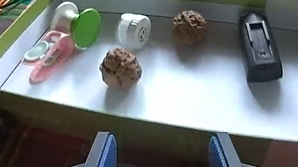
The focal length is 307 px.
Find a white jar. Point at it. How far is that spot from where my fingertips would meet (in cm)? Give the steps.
Where the fingertips would meet: at (162, 148), depth ≈ 12.9 cm
White jar: at (133, 29), depth ≈ 23.5 cm
Forward = object depth - fingertip depth = 23.5 - 12.9 = 10.6 cm
Right of the fingertips ≈ -2.1 cm
Down from the fingertips ≈ -6.3 cm
Straight-line distance = sqrt(forward^2 + right^2 + down^2) = sqrt(10.6^2 + (-2.1)^2 + (-6.3)^2) = 12.5 cm
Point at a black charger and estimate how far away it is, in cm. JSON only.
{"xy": [259, 47], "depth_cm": 21.4}
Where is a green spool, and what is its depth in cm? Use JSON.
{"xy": [77, 25], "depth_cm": 24.1}
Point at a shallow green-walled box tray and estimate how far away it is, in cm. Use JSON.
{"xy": [162, 129], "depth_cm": 15.5}
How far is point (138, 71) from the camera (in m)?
0.21
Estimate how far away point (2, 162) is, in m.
0.18
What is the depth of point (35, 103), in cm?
17.2
